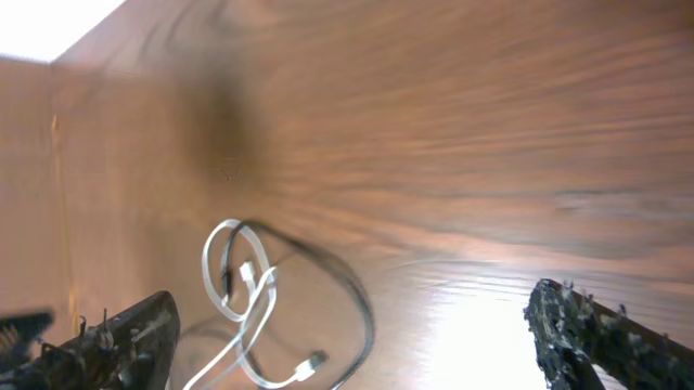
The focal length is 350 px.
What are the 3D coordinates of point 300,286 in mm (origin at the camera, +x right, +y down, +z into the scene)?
(-43, 94, 355)

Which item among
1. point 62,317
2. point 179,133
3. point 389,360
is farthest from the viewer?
point 62,317

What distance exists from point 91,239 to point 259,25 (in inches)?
26.48

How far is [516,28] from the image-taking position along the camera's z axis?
0.214 m

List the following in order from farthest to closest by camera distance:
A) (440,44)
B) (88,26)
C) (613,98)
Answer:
(88,26) > (440,44) > (613,98)

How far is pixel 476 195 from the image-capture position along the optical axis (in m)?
0.238

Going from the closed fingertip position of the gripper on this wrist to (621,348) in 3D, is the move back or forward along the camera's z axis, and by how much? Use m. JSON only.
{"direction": "back", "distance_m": 0.027}

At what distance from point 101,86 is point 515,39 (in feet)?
2.309

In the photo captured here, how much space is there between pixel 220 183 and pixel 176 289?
21.3 cm

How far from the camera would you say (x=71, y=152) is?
2.594 ft

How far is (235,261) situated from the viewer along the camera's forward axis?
0.421 meters

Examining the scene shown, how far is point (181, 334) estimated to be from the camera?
20.88 inches

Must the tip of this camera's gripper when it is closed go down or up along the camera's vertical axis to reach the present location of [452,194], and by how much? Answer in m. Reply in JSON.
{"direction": "up", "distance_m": 0.034}

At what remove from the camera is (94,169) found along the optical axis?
2.308ft

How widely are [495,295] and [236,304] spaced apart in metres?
0.311

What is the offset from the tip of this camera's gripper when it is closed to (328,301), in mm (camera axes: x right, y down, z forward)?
(-15, 68, 239)

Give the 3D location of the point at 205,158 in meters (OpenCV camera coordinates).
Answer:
(-0.175, -0.044, 0.443)

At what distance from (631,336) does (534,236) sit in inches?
6.39

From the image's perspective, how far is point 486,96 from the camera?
0.228 meters

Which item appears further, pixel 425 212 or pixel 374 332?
pixel 374 332

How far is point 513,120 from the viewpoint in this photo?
220 mm

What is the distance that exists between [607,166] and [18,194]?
43.57 inches

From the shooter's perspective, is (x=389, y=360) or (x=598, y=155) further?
(x=389, y=360)

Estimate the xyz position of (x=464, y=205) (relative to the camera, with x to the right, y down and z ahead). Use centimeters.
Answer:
(8.4, 0.8, 24.4)

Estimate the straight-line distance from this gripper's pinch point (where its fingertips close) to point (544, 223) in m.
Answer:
0.172

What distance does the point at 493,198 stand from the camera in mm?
231

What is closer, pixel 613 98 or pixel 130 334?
pixel 130 334
